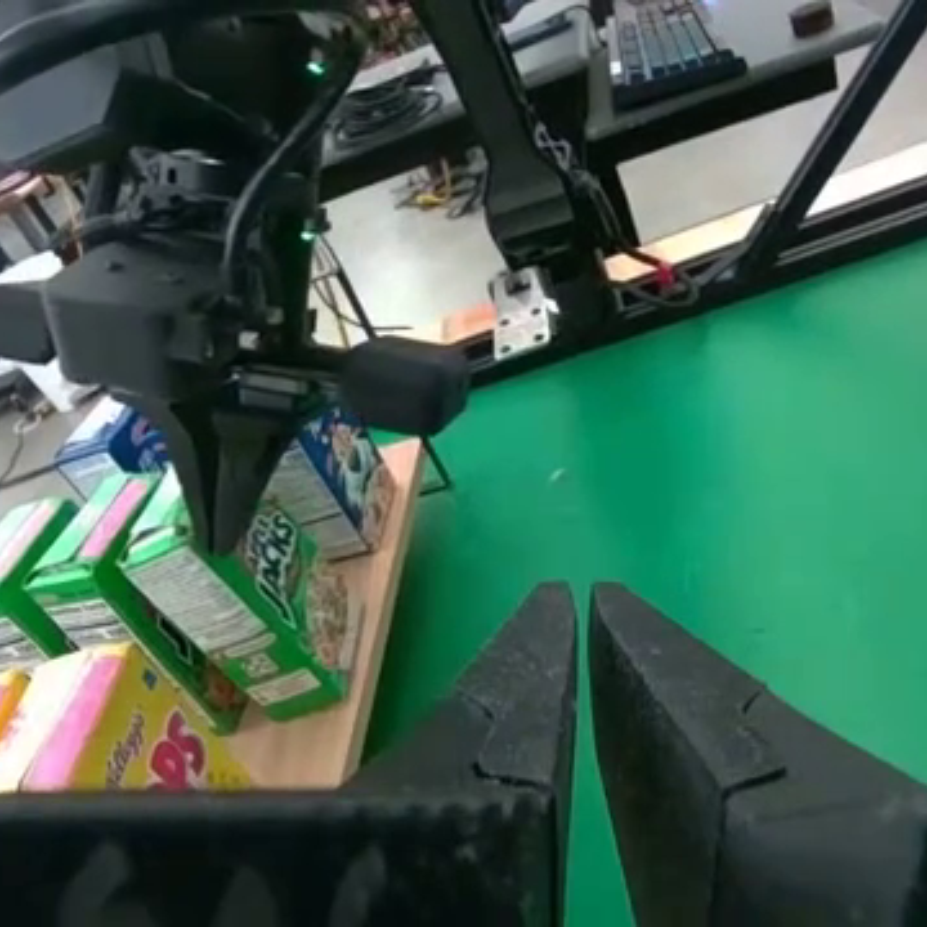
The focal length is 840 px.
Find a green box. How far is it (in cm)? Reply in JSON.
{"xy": [258, 603], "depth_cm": 37.1}
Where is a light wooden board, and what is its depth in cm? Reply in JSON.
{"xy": [299, 755], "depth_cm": 39.7}
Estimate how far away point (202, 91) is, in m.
0.248
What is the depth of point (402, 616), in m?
0.519
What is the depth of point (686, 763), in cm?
6.4
